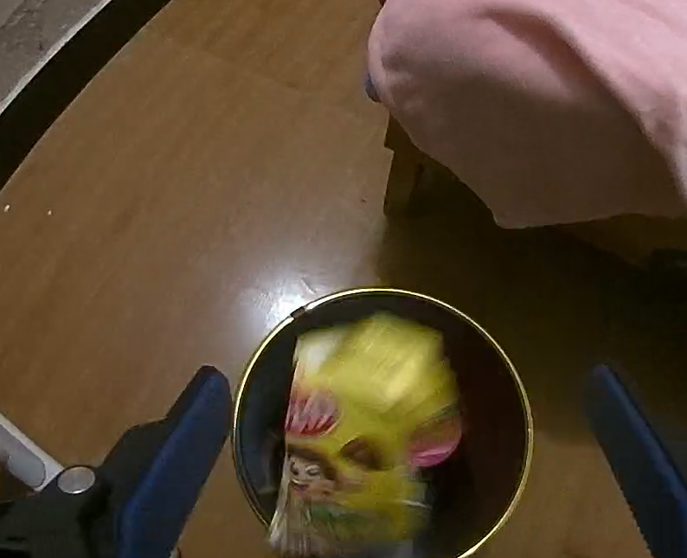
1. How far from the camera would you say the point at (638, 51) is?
30.6 cm
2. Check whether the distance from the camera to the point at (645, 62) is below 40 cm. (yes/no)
yes
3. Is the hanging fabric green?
No, it's pink
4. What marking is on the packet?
A cartoon face
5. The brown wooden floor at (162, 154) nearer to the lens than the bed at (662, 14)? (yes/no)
no
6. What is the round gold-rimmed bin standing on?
The brown floor
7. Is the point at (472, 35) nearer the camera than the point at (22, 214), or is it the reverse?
the point at (472, 35)
